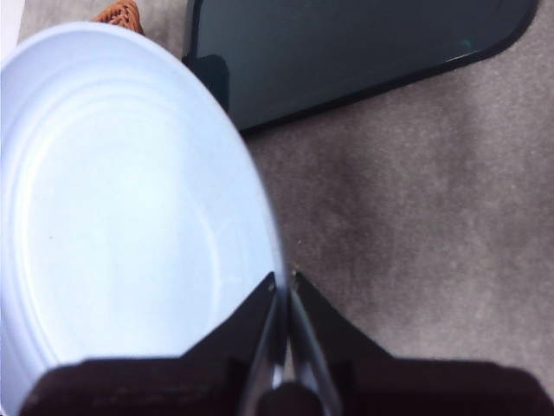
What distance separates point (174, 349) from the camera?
0.576 ft

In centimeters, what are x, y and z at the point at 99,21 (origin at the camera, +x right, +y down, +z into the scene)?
(-16.2, -16.4, 34.6)

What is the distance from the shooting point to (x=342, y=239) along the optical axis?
230mm

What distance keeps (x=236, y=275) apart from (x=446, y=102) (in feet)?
0.46

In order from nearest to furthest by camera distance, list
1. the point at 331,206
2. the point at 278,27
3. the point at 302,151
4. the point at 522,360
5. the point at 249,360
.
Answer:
the point at 249,360, the point at 522,360, the point at 331,206, the point at 302,151, the point at 278,27

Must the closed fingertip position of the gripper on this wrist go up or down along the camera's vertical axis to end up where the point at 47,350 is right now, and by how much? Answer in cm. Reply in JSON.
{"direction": "down", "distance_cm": 4.6}

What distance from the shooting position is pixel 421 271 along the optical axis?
0.647 feet

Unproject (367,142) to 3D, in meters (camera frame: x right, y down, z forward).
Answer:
(0.049, -0.038, 0.231)

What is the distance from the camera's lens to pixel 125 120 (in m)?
0.17

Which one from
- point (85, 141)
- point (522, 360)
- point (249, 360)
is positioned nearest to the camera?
point (249, 360)

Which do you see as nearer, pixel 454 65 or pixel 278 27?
pixel 454 65

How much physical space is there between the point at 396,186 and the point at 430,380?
6.62 inches

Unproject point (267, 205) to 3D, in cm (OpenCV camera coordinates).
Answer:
(-0.5, 0.0, 12.7)

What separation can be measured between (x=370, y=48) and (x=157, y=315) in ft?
0.62

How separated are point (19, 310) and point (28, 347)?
20mm

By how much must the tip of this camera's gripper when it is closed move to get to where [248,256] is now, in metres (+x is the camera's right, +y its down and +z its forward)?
(-0.015, -0.011, 0.028)

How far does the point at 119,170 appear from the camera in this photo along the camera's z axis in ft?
0.59

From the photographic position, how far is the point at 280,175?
0.27 m

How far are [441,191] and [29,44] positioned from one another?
0.20 metres

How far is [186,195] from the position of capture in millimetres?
167

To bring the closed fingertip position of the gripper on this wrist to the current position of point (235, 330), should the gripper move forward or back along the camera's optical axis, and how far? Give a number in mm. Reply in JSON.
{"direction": "back", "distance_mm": 33}

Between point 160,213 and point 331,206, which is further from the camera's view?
point 331,206

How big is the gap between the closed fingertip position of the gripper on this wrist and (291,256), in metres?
0.13

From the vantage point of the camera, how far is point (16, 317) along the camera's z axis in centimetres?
20.7

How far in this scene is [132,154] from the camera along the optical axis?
176mm
